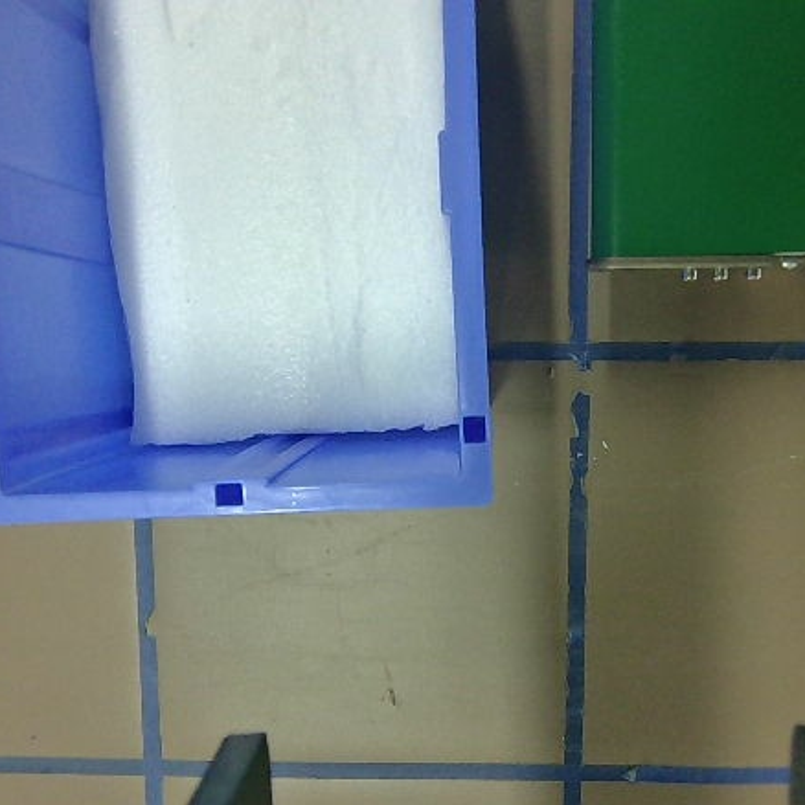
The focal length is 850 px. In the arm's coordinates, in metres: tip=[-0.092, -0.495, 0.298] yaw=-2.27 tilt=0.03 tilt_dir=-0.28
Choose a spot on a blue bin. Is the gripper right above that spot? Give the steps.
Blue bin: at (45, 377)
Where the gripper would land: (492, 503)
Error right in the picture ≈ -0.189 m
Error up in the picture ≈ 0.072 m
Picture right, in the arm's axes = (cos(yaw), sin(yaw)) = (cos(-2.27), sin(-2.27)) = (-0.644, -0.765)
Picture up, in the arm's axes = (-sin(yaw), cos(yaw)) = (0.765, -0.644)
Move = error right × picture right + error up × picture up = -0.189 × (-0.644, -0.765) + 0.072 × (0.765, -0.644) = (0.177, 0.098) m
New position = tip + move = (-0.092, -0.495) + (0.177, 0.098) = (0.085, -0.397) m
Distance to move = √(0.177² + 0.098²) = 0.202 m
Lined up (within 0.02 m)? 0.202 ≥ 0.02, so no
